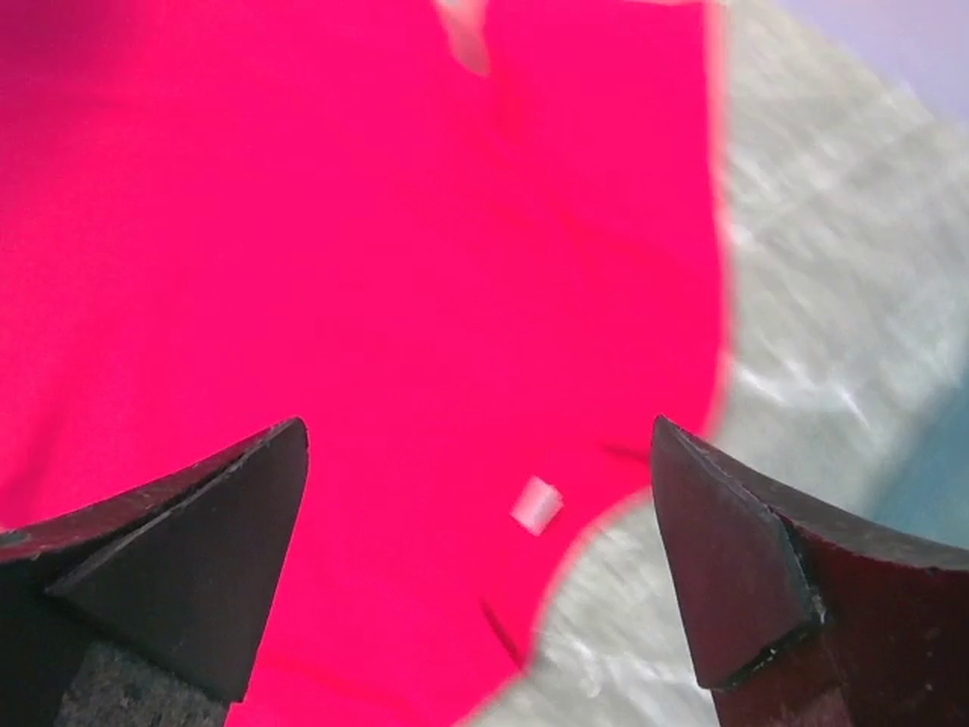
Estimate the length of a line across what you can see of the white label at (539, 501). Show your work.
Physical span: about 2.8 cm
Endpoints: (522, 524), (550, 487)
Apparent span = sqrt((550 - 522)^2 + (524 - 487)^2) = 46 px
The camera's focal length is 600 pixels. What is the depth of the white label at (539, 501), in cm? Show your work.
Distance = focal length * physical span / apparent span = 600 * 2.8 / 46 = 36.5 cm
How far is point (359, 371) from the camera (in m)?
0.372
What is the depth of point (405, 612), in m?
0.348
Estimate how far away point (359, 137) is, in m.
0.395
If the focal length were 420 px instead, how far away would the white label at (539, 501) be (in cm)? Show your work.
Distance = focal length * physical span / apparent span = 420 * 2.8 / 46 = 25.6 cm
